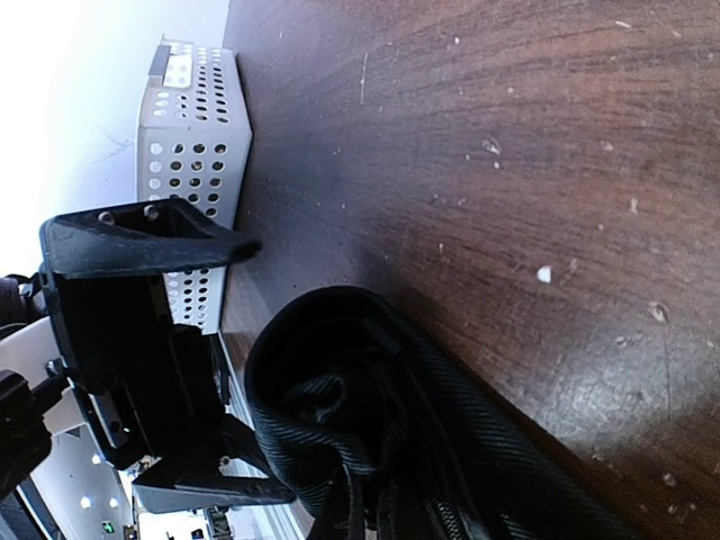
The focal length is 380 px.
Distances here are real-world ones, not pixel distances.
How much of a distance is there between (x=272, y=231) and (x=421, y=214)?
0.134 m

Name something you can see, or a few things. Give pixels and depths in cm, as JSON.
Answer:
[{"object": "loose roll", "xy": [360, 406], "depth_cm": 8.4}, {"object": "white perforated basket", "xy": [197, 125], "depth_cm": 22.9}]

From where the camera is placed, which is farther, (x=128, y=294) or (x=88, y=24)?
(x=88, y=24)

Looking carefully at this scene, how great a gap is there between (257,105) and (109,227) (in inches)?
6.98

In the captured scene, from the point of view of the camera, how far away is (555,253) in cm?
6.0

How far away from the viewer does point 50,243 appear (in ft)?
0.336

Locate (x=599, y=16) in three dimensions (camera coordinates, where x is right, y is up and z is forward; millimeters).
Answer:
(39, 42, 46)

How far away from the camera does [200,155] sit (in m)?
0.244

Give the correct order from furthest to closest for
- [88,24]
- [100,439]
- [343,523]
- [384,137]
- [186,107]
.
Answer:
[88,24] > [186,107] > [100,439] > [384,137] > [343,523]

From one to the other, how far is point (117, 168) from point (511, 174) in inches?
25.41

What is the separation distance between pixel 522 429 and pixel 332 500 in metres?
0.042

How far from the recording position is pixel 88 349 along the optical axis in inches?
4.71

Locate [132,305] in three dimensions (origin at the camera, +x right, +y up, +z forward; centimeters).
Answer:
(-10.1, -1.6, 14.4)

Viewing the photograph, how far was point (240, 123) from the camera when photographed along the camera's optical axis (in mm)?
252

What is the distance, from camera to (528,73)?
0.062 metres

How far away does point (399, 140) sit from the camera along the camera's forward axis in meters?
0.100

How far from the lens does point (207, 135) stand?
23.5cm

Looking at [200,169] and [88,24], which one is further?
[88,24]
